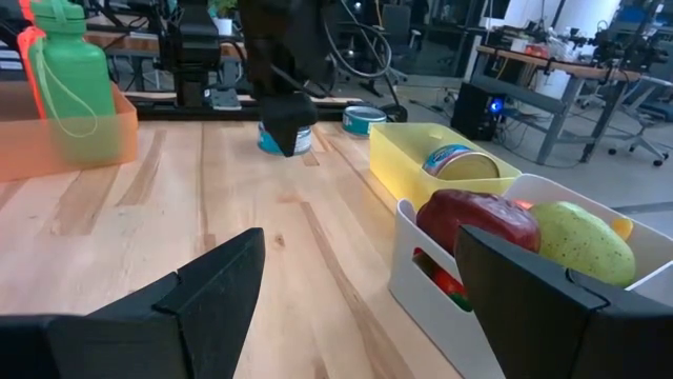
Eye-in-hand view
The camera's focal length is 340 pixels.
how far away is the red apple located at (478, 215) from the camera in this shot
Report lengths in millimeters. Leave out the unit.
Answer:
218
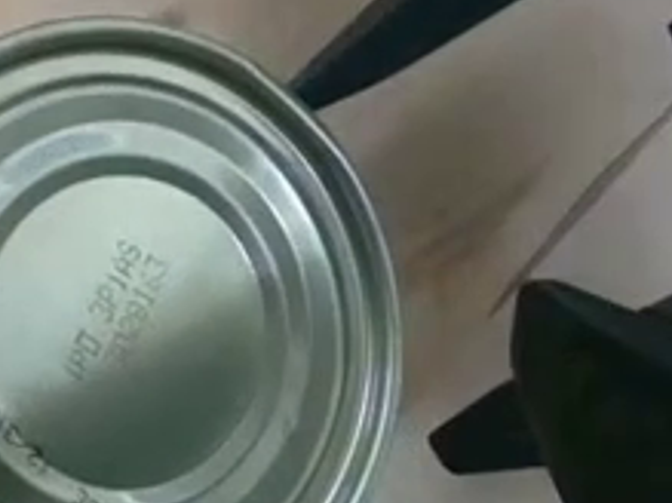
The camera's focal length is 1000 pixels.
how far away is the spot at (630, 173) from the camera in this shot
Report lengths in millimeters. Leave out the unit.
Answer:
241
